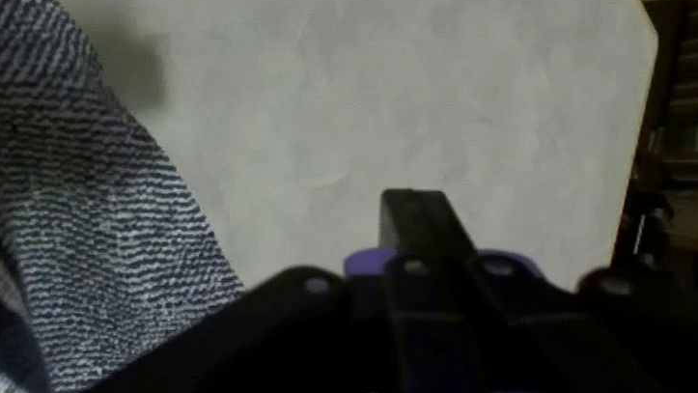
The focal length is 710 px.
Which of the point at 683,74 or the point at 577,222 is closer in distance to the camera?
the point at 577,222

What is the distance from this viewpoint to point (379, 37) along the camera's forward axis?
0.361 metres

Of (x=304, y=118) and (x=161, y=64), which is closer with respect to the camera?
(x=161, y=64)

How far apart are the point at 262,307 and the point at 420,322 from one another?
26 mm

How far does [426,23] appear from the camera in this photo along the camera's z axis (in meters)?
0.390

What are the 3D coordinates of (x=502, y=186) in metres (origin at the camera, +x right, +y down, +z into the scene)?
(0.097, -0.007, 0.460)

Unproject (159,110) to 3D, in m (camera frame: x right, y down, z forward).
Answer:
(-0.072, -0.033, 0.263)

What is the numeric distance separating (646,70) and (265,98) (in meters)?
0.458

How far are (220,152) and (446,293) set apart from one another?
182 millimetres

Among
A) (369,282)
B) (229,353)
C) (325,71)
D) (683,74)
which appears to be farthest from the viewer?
(683,74)

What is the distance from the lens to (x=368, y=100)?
35.7 centimetres

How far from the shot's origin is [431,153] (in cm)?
40.0

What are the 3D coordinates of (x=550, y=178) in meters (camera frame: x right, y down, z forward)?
(0.141, -0.013, 0.511)

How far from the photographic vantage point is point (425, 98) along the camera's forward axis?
0.392 m

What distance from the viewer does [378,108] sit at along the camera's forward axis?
1.189 feet

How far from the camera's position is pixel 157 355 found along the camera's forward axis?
0.101 meters

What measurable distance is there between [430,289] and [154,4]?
18.4 centimetres

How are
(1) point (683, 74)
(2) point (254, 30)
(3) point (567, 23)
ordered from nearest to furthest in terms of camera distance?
(2) point (254, 30), (3) point (567, 23), (1) point (683, 74)

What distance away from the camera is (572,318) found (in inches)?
4.28

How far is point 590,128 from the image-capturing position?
1.833ft

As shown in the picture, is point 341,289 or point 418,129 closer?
point 341,289

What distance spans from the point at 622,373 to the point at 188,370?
5.7 cm

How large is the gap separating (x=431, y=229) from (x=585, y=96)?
442 mm
